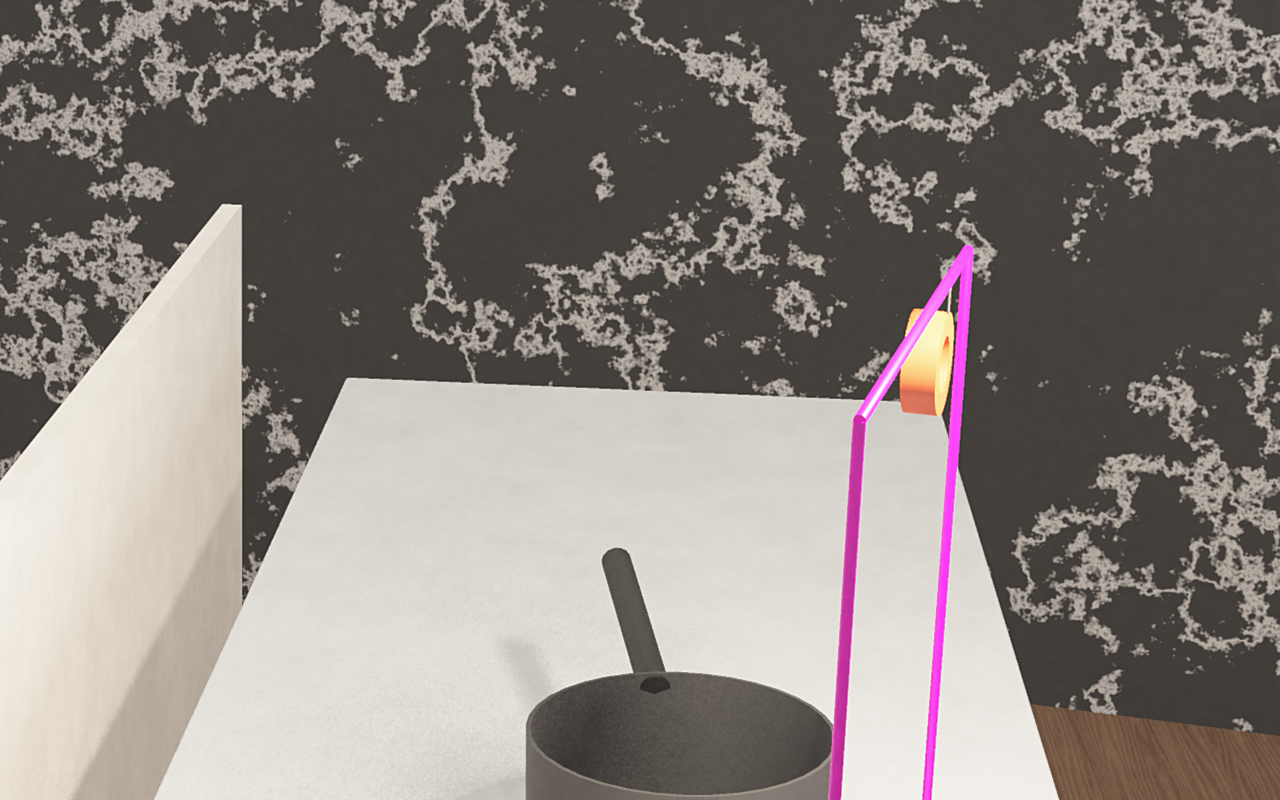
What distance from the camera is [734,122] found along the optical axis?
425.8 centimetres

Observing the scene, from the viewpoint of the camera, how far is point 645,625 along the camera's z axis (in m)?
1.870

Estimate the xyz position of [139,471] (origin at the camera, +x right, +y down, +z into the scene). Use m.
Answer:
(-0.437, 0.062, 2.354)

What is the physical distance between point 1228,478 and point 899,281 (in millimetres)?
599

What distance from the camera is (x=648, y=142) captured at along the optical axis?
4.300m

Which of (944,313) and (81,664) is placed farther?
(81,664)

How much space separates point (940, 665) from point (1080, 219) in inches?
104.91

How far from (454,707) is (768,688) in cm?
33.2

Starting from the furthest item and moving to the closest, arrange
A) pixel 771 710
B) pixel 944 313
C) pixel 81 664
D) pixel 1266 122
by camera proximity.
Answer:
pixel 1266 122
pixel 81 664
pixel 771 710
pixel 944 313

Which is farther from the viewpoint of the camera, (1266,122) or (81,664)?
(1266,122)

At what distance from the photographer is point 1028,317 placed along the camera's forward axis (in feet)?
13.872

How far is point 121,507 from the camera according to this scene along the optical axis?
2.282 m

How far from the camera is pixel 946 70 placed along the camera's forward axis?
13.635 ft

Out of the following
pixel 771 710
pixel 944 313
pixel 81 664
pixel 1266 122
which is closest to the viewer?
pixel 944 313

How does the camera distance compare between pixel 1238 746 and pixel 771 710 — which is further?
pixel 1238 746

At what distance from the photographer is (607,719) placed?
181.0 centimetres

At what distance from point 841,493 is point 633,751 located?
787 millimetres

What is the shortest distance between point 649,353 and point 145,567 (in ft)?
6.748

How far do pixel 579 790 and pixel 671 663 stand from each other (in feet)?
1.620

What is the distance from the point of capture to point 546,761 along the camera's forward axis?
1.671 metres

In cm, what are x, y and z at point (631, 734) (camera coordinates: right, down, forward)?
(-0.6, 22.6, 182.1)

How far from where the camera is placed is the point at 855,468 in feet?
3.905

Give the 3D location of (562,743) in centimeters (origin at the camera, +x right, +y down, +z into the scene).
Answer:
(-5.1, 22.7, 178.6)
